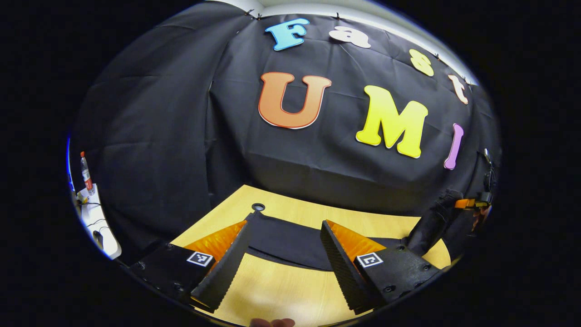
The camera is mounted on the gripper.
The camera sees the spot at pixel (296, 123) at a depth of 588 millimetres.
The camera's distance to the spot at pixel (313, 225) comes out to 483 millimetres.
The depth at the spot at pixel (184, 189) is 613 millimetres.
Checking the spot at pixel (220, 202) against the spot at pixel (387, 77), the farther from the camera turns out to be the spot at pixel (220, 202).
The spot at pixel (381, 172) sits 533 millimetres from the camera.
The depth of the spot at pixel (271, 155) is 639 millimetres.
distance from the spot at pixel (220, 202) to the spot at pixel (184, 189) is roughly 256 millimetres
